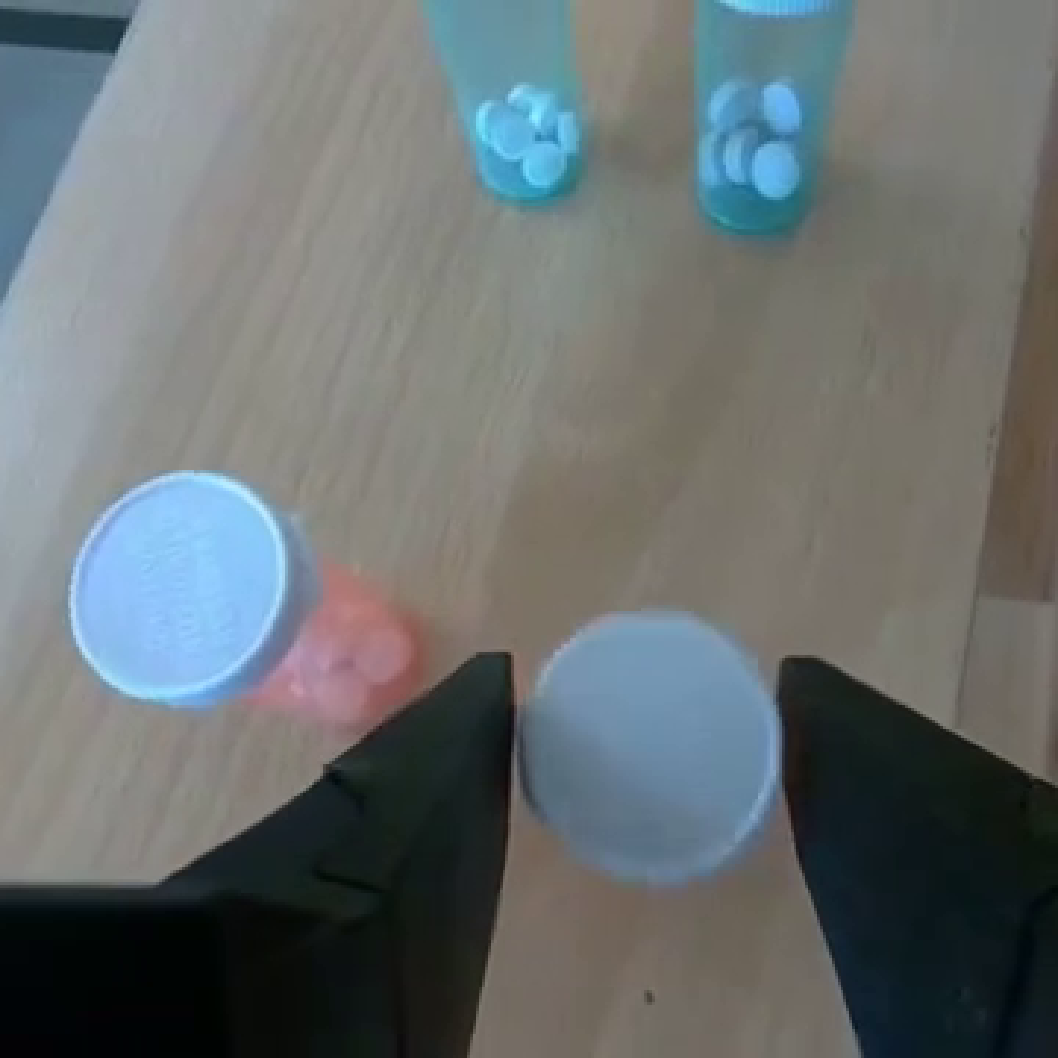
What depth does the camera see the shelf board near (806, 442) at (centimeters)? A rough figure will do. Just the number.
17
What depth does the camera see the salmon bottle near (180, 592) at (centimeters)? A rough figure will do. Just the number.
11
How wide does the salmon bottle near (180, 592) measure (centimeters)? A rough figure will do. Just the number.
2
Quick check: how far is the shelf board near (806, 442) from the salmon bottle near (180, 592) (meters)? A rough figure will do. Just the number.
0.11
